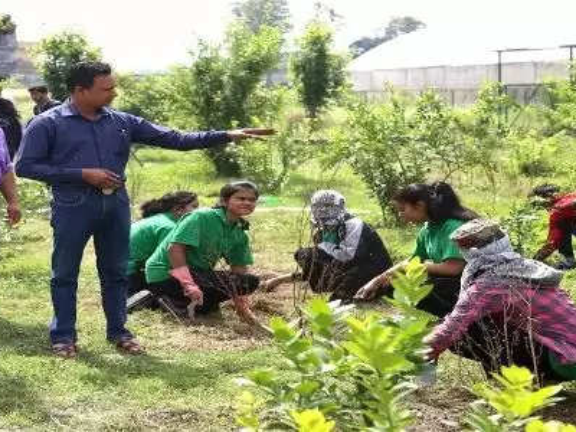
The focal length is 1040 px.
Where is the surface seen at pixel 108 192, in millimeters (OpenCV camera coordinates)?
(-839, -111, 4875)

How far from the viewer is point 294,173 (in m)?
14.9

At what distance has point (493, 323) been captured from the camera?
4.23m

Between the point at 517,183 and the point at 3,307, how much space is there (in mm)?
7394

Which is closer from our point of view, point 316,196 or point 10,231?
point 316,196

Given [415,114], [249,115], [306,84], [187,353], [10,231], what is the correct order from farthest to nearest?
[306,84], [249,115], [415,114], [10,231], [187,353]

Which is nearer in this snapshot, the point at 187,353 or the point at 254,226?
the point at 187,353

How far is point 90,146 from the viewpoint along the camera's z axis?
16.0 ft

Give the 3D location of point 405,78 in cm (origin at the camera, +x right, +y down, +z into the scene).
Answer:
(350, -411, 3093)

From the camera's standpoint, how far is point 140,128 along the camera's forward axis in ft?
16.8

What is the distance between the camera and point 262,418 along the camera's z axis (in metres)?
3.77

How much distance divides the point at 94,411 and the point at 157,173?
11.5 metres

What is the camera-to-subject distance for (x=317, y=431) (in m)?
1.83

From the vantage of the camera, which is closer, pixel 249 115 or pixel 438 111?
pixel 438 111

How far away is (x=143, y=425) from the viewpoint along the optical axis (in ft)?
12.9

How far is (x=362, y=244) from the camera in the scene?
635 centimetres

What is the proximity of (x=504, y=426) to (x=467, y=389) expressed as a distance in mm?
2411

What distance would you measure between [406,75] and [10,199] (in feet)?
84.8

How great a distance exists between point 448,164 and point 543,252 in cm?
349

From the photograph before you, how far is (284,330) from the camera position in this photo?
2370 millimetres

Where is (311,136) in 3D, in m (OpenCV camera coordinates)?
(0.36, -1.22, 15.82)

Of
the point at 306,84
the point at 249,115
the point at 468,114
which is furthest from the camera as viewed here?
the point at 306,84

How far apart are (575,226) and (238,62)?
9.01 meters
